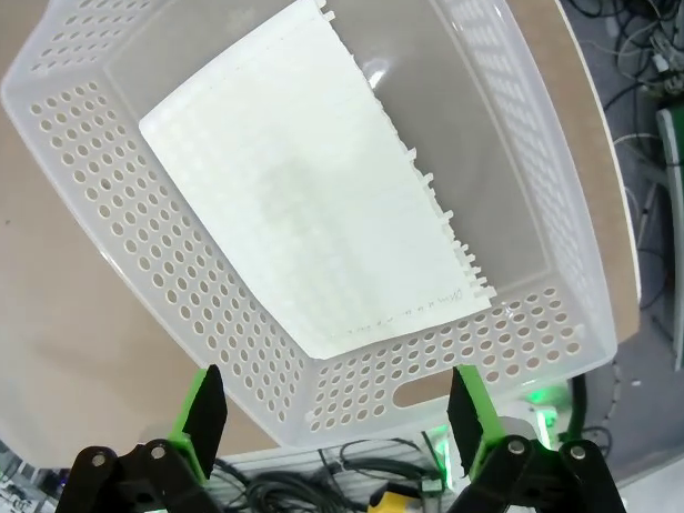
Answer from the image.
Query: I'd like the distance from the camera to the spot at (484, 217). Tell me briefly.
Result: Estimated at 22.6 centimeters.
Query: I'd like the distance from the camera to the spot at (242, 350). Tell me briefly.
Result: Estimated at 24.6 centimeters.
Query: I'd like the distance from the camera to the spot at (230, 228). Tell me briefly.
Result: Estimated at 24.9 centimeters.
